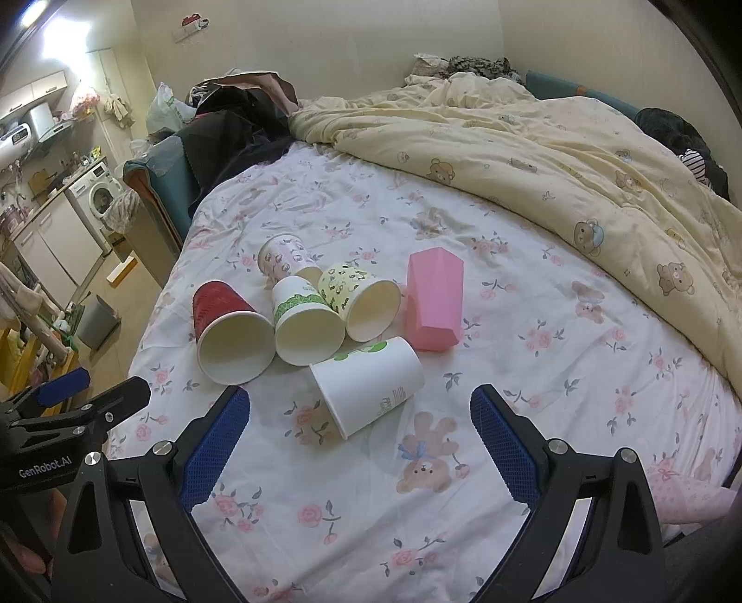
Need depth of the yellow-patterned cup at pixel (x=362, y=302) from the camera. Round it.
Looks like 27 cm.
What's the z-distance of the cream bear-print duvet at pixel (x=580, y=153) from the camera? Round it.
Its depth is about 40 cm.
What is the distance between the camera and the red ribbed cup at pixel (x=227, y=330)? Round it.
Depth: 26 cm.
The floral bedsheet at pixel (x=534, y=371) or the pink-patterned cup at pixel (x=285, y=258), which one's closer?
The floral bedsheet is nearer the lens.
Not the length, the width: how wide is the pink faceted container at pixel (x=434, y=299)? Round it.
I'd put it at 6 cm.
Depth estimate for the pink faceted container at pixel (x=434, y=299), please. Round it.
27 cm, roughly.
